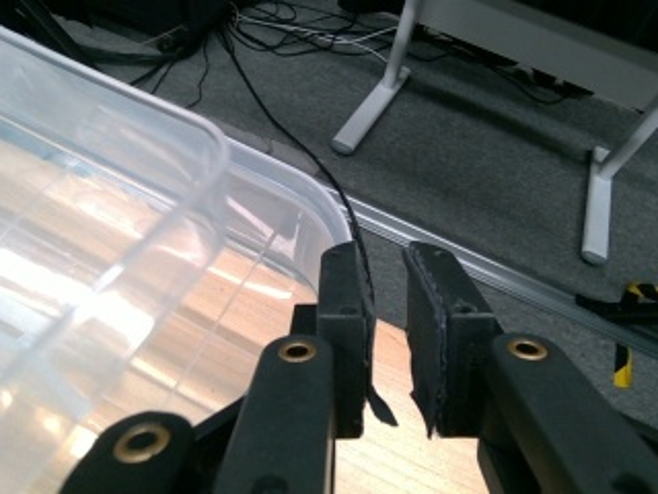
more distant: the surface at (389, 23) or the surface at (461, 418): the surface at (389, 23)
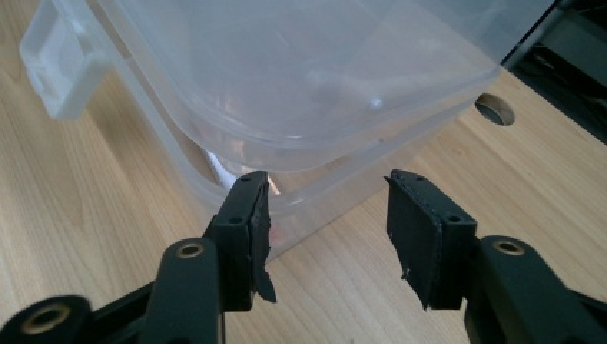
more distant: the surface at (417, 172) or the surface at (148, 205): the surface at (417, 172)
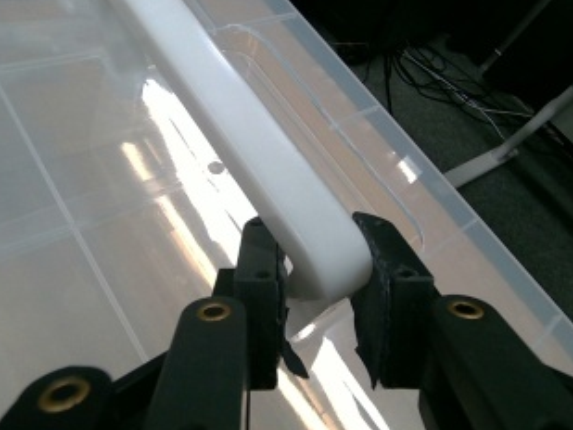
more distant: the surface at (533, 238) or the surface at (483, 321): the surface at (533, 238)
